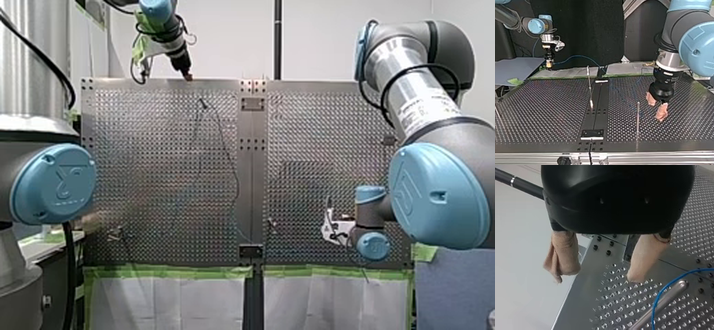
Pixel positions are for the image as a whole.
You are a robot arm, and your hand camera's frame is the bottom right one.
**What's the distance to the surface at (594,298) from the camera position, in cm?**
35.8

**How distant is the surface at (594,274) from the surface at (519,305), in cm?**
14.2

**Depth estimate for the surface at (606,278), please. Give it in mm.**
394

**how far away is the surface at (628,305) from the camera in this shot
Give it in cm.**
37.2

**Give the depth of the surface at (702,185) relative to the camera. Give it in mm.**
848

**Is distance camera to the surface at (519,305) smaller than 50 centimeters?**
yep

